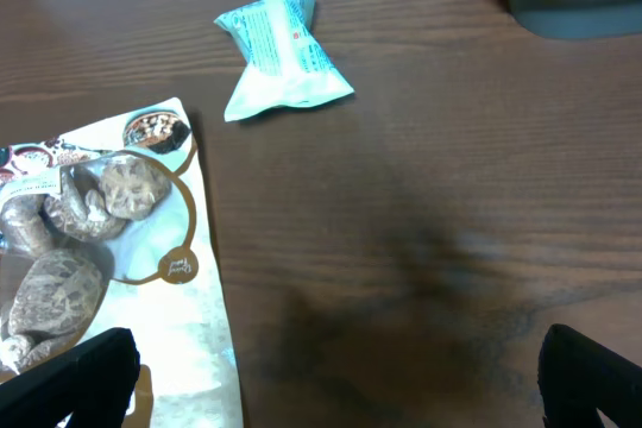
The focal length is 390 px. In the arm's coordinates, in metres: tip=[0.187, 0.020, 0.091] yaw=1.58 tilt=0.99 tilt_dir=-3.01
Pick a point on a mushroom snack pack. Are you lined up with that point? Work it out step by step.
Mushroom snack pack: at (82, 201)
Going straight down, the gripper lands at: (357, 392)
Error right in the picture ≈ -0.153 m
Error up in the picture ≈ 0.099 m
Picture right, in the arm's axes = (cos(yaw), sin(yaw)) = (cos(1.58), sin(1.58)) = (-0.009, 1.000)
Picture up, in the arm's axes = (-sin(yaw), cos(yaw)) = (-1.000, -0.009)
Move = error right · picture right + error up · picture up = -0.153 · (-0.009, 1.000) + 0.099 · (-1.000, -0.009) = (-0.098, -0.154) m
Target = tip + move = (0.187, 0.020) + (-0.098, -0.154) = (0.089, -0.134) m
Distance to move = √((-0.098)² + (-0.154)²) = 0.183 m
Lined up (within 0.02 m)? 0.183 ≥ 0.02, so no
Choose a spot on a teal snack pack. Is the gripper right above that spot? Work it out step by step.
Teal snack pack: at (290, 77)
Going straight down, the gripper lands at: (357, 392)
Error right in the picture ≈ -0.033 m
Error up in the picture ≈ 0.187 m
Picture right, in the arm's axes = (cos(yaw), sin(yaw)) = (cos(1.58), sin(1.58)) = (-0.009, 1.000)
Picture up, in the arm's axes = (-sin(yaw), cos(yaw)) = (-1.000, -0.009)
Move = error right · picture right + error up · picture up = -0.033 · (-0.009, 1.000) + 0.187 · (-1.000, -0.009) = (-0.187, -0.035) m
Target = tip + move = (0.187, 0.020) + (-0.187, -0.035) = (0.000, -0.015) m
Distance to move = √((-0.187)² + (-0.035)²) = 0.190 m
Lined up (within 0.02 m)? 0.190 ≥ 0.02, so no
